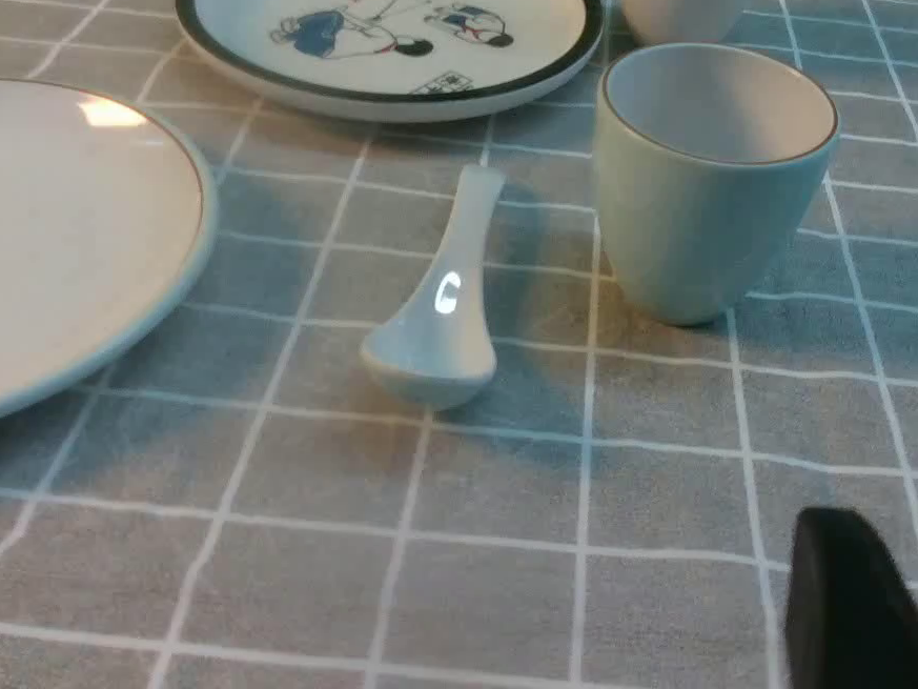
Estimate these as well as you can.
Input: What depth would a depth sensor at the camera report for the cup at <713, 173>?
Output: About 27.3cm
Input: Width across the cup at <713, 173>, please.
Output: About 6.9cm
